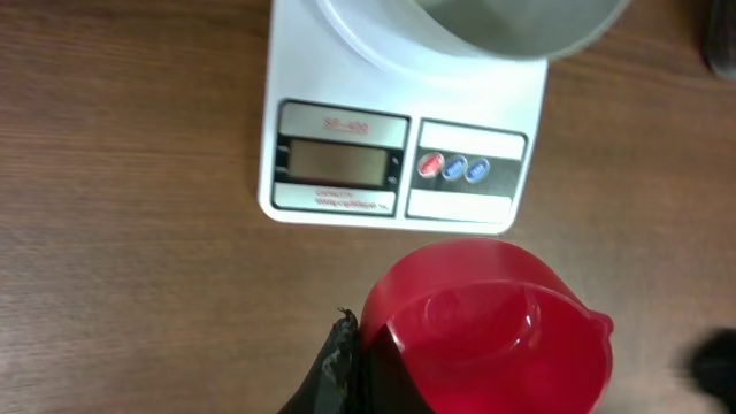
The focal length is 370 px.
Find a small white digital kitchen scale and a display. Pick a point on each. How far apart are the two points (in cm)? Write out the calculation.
Small white digital kitchen scale: at (403, 114), depth ≈ 19.6 cm
Display: at (330, 162), depth ≈ 19.4 cm
Difference in the image plane ≈ 4.6 cm
Depth difference = 19.6 - 19.4 = 0.2 cm
Distance = √(difference in the image plane² + depth difference²) = √(4.6² + 0.2²) = 4.6 cm
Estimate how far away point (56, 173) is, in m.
0.179
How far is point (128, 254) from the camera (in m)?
0.192
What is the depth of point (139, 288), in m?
0.196
